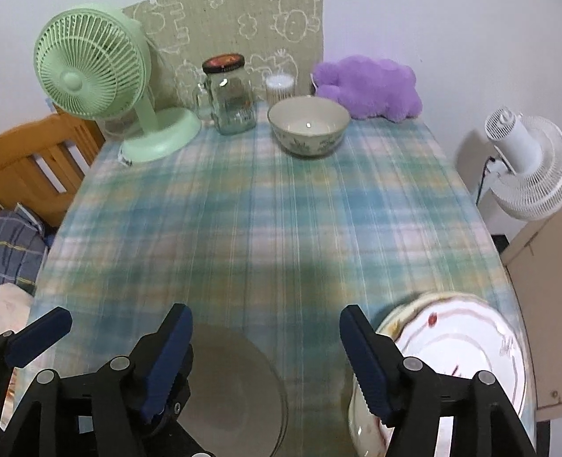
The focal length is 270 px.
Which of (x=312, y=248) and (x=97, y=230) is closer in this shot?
(x=312, y=248)

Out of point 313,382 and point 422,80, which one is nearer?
point 313,382

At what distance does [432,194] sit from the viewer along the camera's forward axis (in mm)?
371

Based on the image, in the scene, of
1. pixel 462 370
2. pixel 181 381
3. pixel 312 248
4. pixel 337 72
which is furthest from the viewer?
pixel 337 72

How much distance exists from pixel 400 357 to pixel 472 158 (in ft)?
2.79

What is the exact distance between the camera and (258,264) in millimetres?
315

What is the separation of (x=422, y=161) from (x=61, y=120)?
0.79 meters

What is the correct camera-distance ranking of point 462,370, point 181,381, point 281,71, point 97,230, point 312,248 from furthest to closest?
point 281,71 → point 97,230 → point 312,248 → point 462,370 → point 181,381

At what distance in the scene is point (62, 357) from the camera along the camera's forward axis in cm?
23.6

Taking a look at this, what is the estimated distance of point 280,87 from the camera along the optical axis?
17.72 inches

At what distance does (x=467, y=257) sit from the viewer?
0.30 meters

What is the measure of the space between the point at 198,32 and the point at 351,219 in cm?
45.1

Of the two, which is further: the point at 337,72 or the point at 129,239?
the point at 337,72

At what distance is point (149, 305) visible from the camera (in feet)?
0.93

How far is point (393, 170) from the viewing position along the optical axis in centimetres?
40.3

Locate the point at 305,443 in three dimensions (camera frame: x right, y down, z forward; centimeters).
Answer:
(2.6, 19.9, 19.6)

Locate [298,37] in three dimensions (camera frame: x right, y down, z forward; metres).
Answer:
(0.039, -0.374, 0.441)

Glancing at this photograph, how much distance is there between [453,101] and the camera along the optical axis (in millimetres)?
533

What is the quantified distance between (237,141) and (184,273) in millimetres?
257

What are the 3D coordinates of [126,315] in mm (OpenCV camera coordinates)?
(-183, 103, 276)

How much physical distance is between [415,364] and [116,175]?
1.708 feet

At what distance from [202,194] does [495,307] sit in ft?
1.43

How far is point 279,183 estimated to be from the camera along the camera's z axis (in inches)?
15.34
